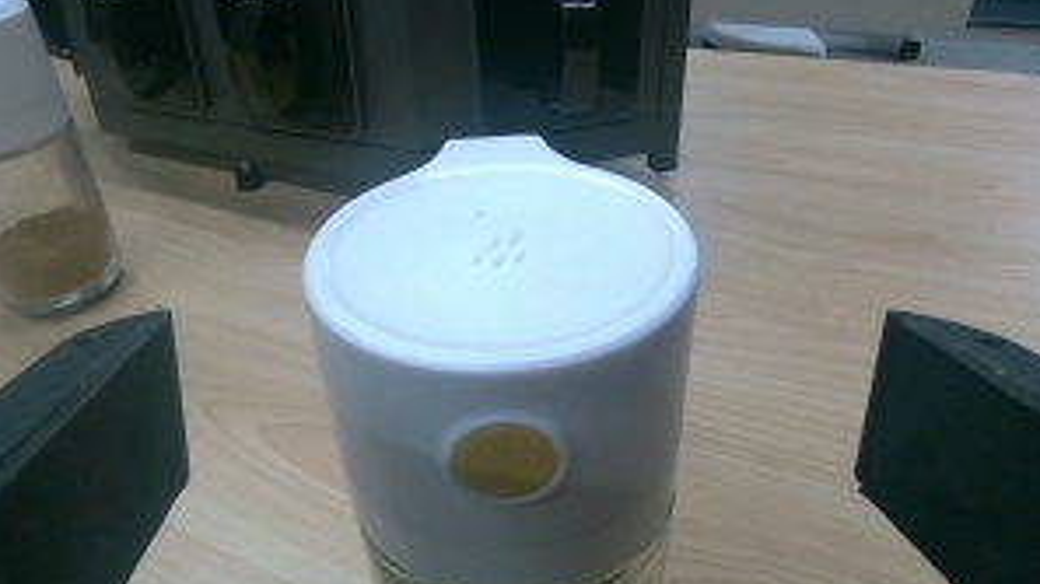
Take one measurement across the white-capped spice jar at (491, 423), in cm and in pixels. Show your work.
True span ≈ 5.1 cm
Opposite edges: (337, 423), (681, 423)
Span in pixels = 681 - 337 = 344 px
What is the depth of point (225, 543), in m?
0.235
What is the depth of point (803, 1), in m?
1.556
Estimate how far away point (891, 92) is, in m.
0.493
